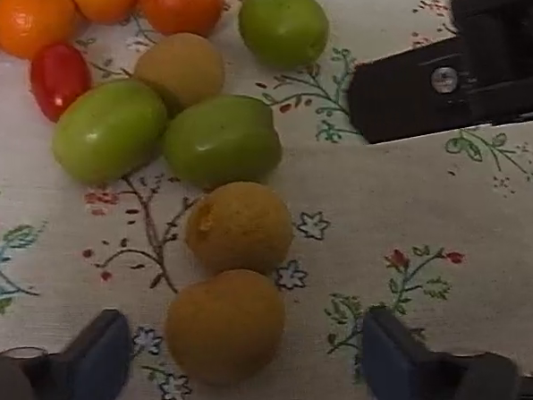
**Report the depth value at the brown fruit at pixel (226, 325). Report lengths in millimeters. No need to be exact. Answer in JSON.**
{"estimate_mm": 156}

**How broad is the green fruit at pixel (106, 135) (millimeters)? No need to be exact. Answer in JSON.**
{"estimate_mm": 36}

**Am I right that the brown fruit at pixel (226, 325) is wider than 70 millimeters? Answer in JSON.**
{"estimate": false}

